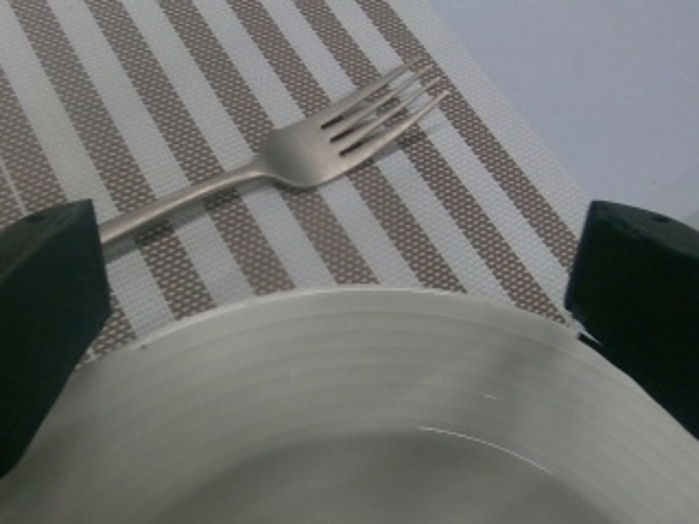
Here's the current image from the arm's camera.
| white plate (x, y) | (337, 383) |
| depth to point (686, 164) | 18.6 centimetres. |
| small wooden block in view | Nope. |
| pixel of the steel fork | (315, 149) |
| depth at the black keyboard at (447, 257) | Not in the image. |
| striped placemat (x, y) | (9, 121) |
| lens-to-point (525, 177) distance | 17.0 centimetres. |
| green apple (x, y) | Not in the image. |
